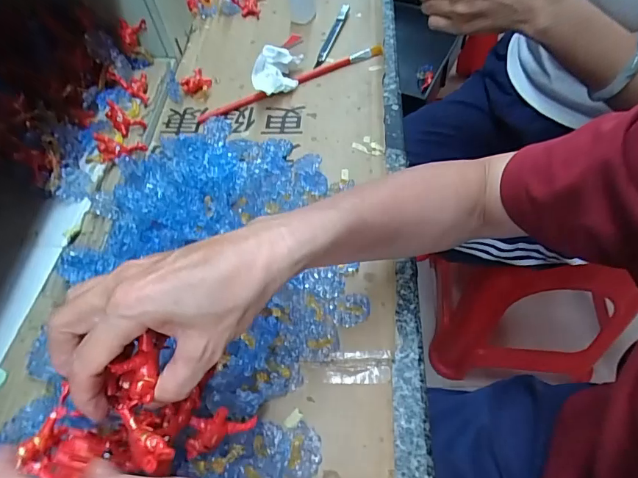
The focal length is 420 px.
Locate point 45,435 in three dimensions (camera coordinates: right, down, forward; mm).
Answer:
(-174, 127, 277)

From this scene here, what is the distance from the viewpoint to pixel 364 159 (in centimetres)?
48.0

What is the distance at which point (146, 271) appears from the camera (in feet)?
0.758

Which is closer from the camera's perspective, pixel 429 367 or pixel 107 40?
pixel 107 40

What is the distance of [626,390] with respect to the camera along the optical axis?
0.235 m

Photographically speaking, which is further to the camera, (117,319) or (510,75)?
(510,75)

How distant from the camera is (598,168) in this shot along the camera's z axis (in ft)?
0.801

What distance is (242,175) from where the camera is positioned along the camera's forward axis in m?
0.451

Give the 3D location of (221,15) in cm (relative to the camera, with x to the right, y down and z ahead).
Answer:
(-14.1, -33.0, 67.3)

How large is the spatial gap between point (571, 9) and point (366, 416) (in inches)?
16.20

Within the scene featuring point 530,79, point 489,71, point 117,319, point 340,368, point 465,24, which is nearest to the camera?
point 117,319

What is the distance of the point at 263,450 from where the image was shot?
29.7 centimetres

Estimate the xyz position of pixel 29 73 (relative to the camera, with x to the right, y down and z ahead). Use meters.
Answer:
(-0.304, -0.173, 0.493)

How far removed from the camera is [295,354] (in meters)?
0.346

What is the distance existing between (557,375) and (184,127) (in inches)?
36.44

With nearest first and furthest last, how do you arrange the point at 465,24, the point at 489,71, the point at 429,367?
the point at 465,24 < the point at 489,71 < the point at 429,367

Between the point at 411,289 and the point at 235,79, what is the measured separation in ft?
1.184

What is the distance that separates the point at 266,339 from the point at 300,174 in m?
0.190

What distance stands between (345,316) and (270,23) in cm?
49.7

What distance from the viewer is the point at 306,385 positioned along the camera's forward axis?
13.16 inches

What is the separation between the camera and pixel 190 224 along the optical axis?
406 millimetres

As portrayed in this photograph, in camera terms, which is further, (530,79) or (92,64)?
(530,79)

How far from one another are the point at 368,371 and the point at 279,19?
21.34 inches
